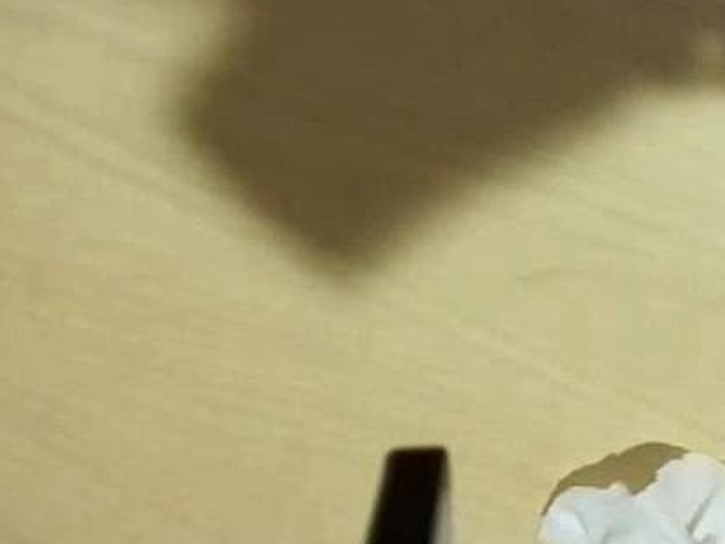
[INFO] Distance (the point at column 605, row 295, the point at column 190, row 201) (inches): 5.9
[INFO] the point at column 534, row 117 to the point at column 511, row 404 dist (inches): 4.2
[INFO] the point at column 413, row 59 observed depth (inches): 16.9
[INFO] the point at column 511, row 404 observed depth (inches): 18.4
